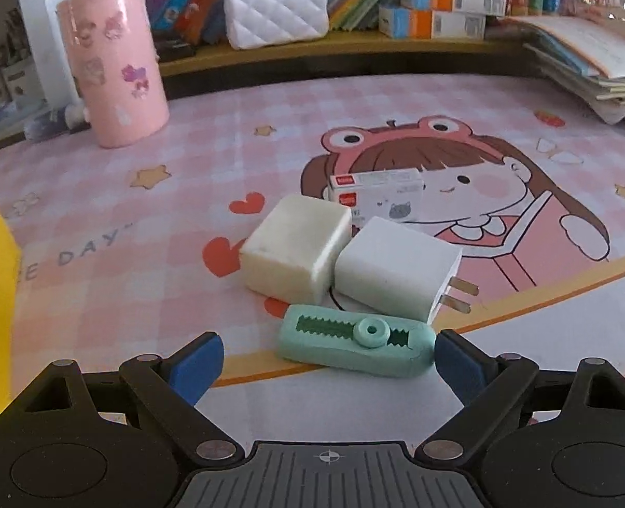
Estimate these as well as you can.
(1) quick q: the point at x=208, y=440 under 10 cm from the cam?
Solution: yes
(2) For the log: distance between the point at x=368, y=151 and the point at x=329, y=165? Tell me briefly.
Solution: They're about 3.9 cm apart.
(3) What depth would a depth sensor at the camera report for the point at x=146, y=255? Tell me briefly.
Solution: Roughly 23.2 cm.
